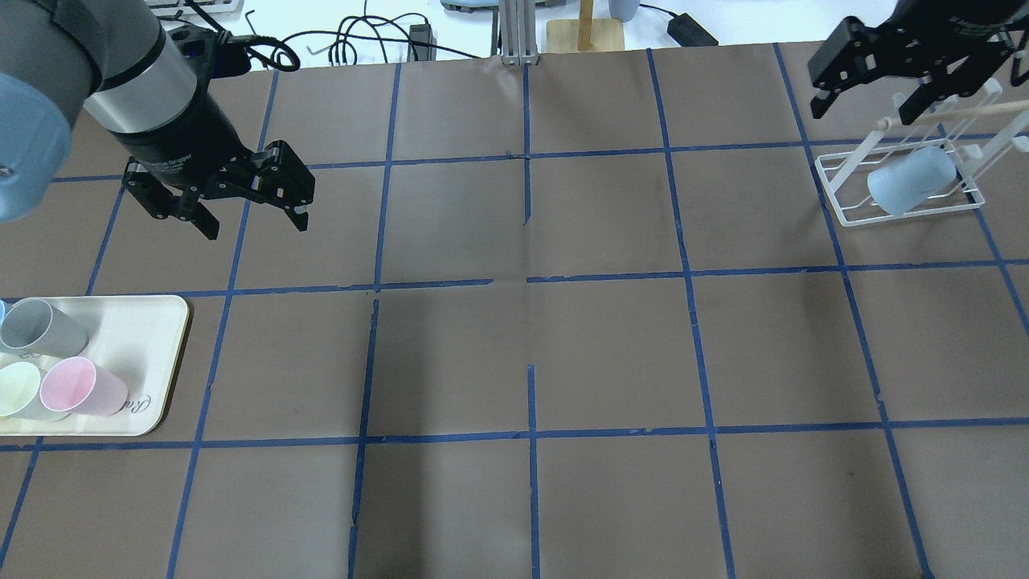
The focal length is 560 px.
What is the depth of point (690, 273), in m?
0.875
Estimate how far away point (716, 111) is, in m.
0.996
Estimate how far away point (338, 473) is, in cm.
77.6
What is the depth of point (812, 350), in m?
0.813
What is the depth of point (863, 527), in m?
0.718
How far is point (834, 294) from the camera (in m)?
0.844
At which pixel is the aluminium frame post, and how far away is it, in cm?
(517, 18), 97.3 cm
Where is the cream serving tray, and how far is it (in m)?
(142, 337), 0.875 m
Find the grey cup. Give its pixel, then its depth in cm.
(32, 326), 84.2 cm
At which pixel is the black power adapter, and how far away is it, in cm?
(687, 32), 115.6 cm
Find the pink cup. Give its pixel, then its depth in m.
(73, 383), 0.807 m
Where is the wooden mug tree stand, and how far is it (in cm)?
(586, 33), 114.1 cm
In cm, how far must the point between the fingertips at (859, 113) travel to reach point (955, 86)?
7.6
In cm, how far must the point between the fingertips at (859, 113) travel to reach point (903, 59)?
9.2
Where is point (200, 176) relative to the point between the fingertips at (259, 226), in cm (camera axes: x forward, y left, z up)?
-12.1, -1.0, 2.6
